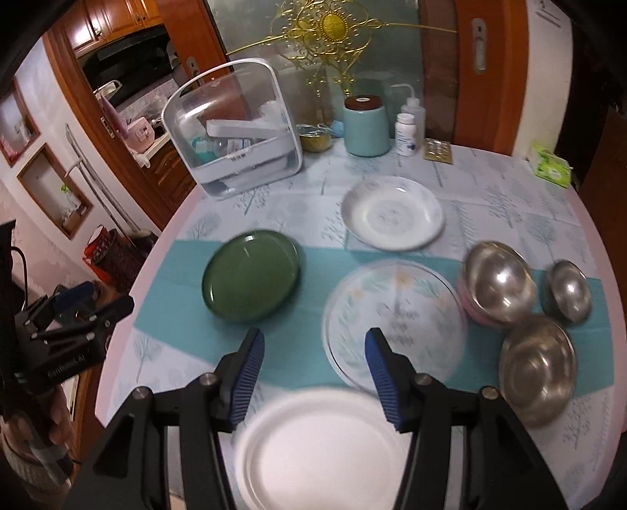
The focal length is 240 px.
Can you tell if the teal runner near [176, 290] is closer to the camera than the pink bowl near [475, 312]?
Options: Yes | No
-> No
